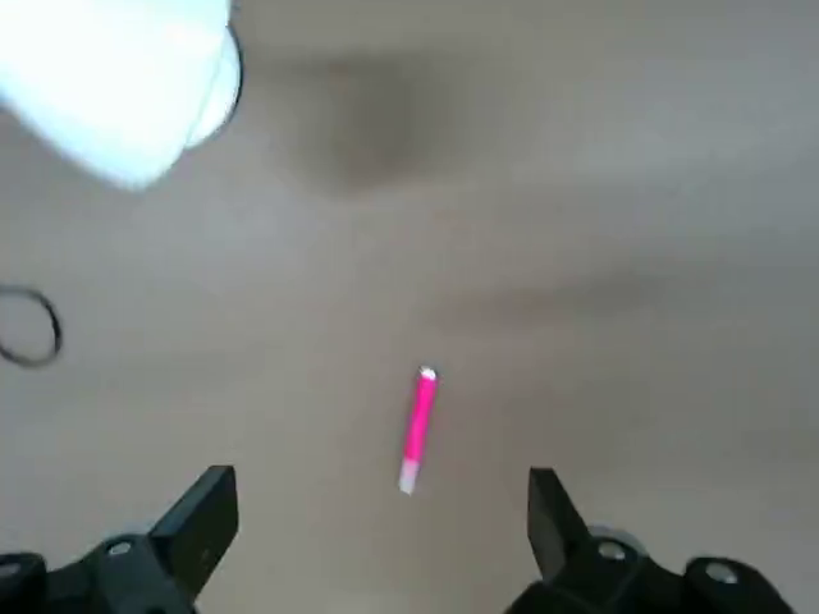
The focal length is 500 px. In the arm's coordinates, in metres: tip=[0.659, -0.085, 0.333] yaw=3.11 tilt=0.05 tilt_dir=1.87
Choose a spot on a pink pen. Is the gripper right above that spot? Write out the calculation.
Pink pen: at (417, 427)
Going straight down, the gripper lands at: (403, 306)
Gap right in the image ≈ 0.014 m
Gap up in the image ≈ -0.123 m
Image right, in the arm's axes = (cos(yaw), sin(yaw)) = (cos(3.11), sin(3.11)) = (-1.000, 0.032)
Image up, in the arm's axes = (-sin(yaw), cos(yaw)) = (-0.032, -1.000)
Move = gap right × image right + gap up × image up = 0.014 × (-1.000, 0.032) + (-0.123) × (-0.032, -1.000) = (-0.010, 0.123) m
New position = tip + move = (0.659, -0.085) + (-0.010, 0.123) = (0.649, 0.038) m
Distance to move = √((-0.010)² + 0.123²) = 0.123 m
Lined up (within 0.02 m)? 0.123 ≥ 0.02, so no
